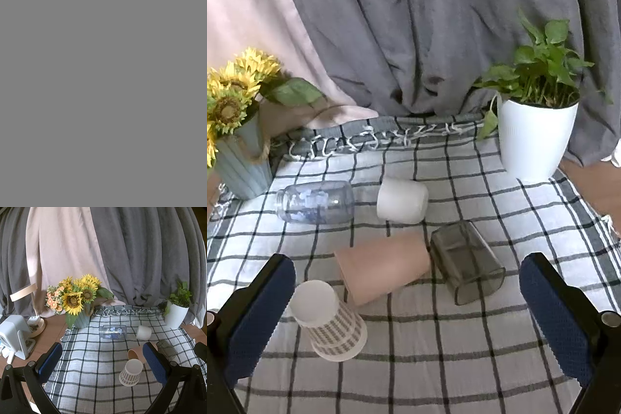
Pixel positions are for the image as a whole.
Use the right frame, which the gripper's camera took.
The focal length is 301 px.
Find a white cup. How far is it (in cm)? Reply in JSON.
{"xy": [402, 199], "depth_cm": 42.6}
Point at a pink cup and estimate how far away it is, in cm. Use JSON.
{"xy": [382, 266], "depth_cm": 33.3}
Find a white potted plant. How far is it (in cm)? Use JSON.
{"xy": [537, 131], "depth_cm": 42.3}
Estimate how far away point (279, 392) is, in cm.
25.8
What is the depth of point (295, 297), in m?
0.269
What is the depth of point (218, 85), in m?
0.392
